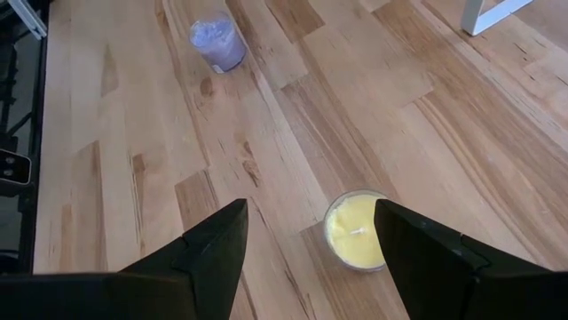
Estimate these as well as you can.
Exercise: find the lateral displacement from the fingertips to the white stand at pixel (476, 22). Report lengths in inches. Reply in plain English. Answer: Relative to the jaws, the side-to-side position of the white stand at pixel (476, 22) is 5.9 in to the right.
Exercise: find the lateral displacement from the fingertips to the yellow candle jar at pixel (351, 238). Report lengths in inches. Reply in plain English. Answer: Relative to the jaws, the side-to-side position of the yellow candle jar at pixel (351, 238) is 1.2 in to the right.
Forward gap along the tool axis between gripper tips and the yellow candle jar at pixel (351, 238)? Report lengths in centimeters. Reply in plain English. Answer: The remaining forward travel before the fingers are even with the yellow candle jar at pixel (351, 238) is 6.3 cm.
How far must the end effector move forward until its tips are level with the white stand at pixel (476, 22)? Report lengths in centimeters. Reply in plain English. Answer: Looking down the gripper's axis, the fingertips are behind the white stand at pixel (476, 22) by 17.5 cm.
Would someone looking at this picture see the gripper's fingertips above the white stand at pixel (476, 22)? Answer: No.
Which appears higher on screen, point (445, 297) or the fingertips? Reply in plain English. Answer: The fingertips are higher in the photo.
